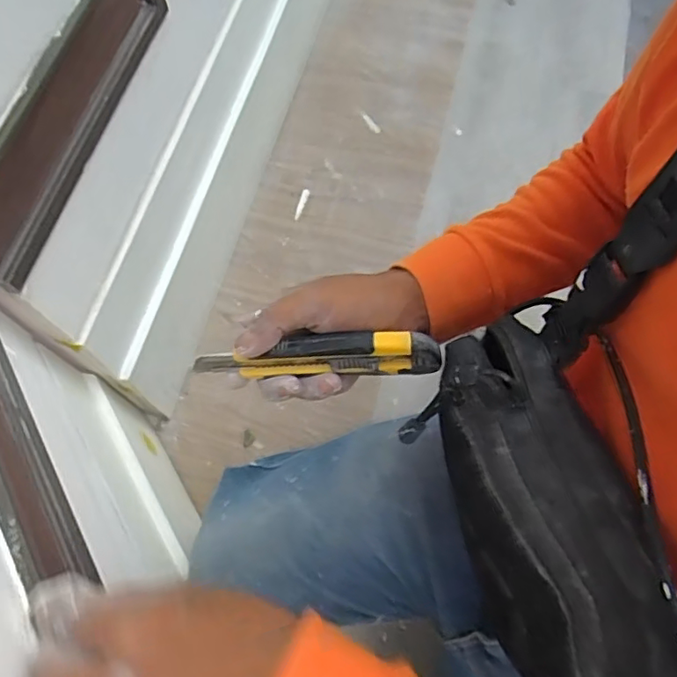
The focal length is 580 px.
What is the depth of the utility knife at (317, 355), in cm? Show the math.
Edge pixels: (196, 358), (441, 352)
True size across the line of sight ~ 16.7 cm
Size in the image = sqrt((441 - 196)**2 + (358 - 352)**2) = 245 px
Depth = focal length * true size / size in the image = 580 * 16.7 / 245 = 39.5 cm
